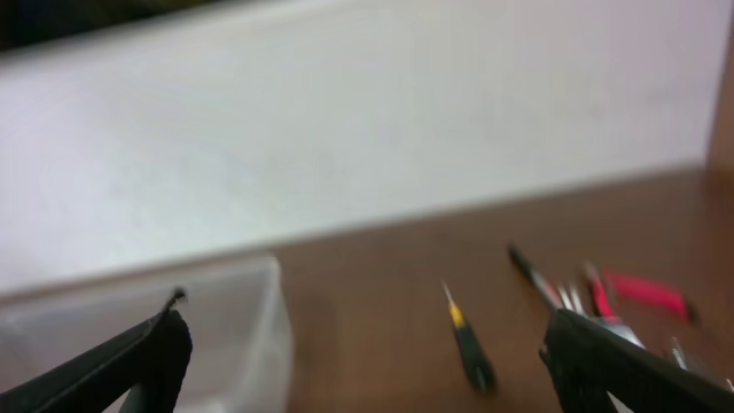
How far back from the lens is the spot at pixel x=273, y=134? 58.6cm
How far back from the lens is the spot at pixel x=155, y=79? 55.0cm
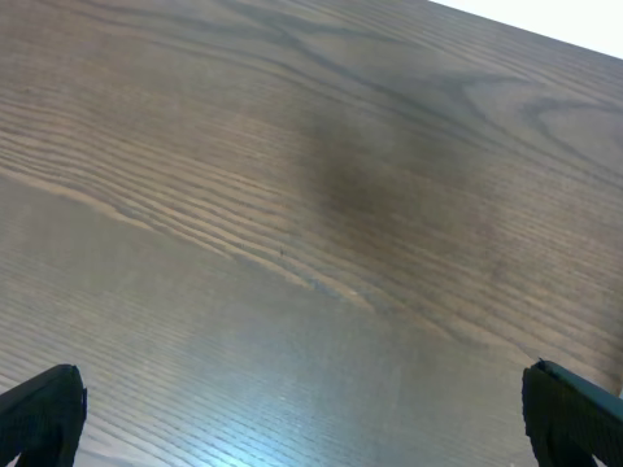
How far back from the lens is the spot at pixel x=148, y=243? 40.3cm
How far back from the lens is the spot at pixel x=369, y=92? 44.4cm
